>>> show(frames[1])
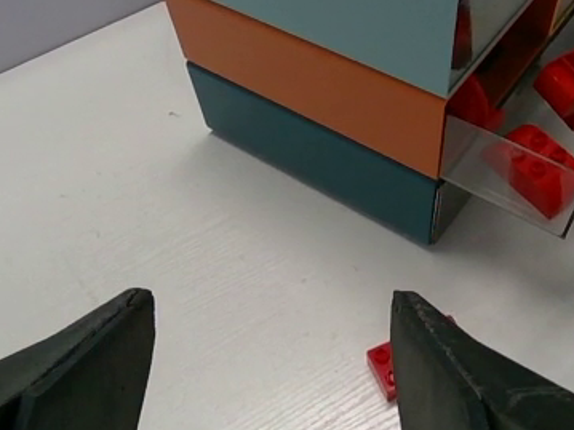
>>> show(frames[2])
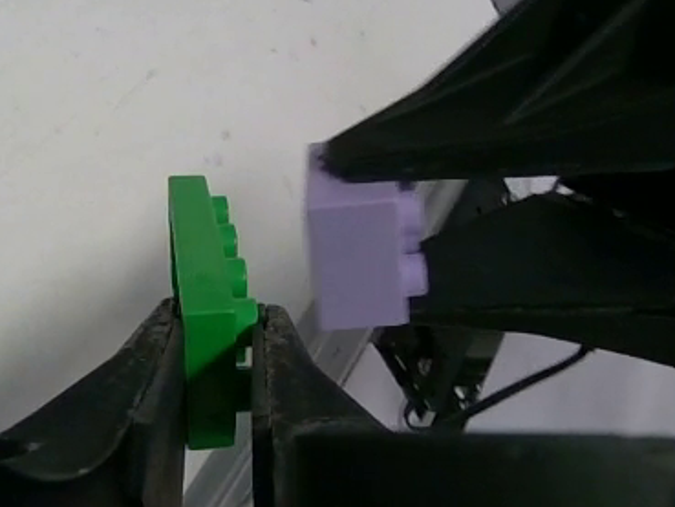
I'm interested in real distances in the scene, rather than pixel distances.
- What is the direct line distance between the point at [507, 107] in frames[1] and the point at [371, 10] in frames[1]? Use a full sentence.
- The point at [371, 10] in frames[1] lies at a distance from the point at [507, 107] in frames[1] of about 16.4 cm.
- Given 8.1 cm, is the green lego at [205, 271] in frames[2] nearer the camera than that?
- no
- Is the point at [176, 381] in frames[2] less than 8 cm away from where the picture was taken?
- no
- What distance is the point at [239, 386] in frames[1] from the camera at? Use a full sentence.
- The point at [239, 386] in frames[1] has a depth from the camera of 43.3 cm.
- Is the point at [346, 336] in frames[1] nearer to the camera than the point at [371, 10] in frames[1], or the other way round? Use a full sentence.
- Comparing the point at [371, 10] in frames[1] and the point at [346, 336] in frames[1], the smaller distance from the camera belongs to the point at [371, 10] in frames[1].
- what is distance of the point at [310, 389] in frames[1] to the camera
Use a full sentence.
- Looking through the camera, the point at [310, 389] in frames[1] is about 42.6 cm away.
